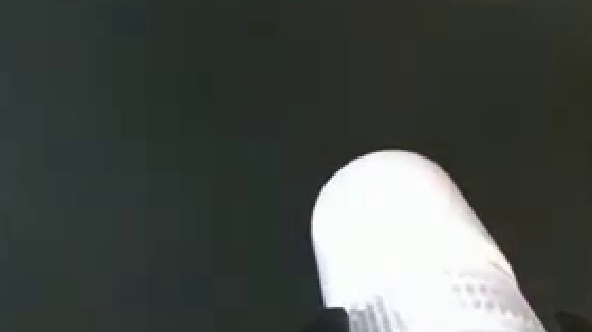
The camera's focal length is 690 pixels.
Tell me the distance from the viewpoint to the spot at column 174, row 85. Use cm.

Its depth is about 14.7 centimetres.

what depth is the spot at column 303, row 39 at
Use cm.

I'd say 14.3 centimetres.

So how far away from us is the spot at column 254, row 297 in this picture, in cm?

Estimated at 16.6 centimetres.

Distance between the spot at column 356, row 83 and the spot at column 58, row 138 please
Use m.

I get 0.063 metres.

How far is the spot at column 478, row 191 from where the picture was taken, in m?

Somewhere near 0.156 metres.

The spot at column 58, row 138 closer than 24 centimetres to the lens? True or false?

True

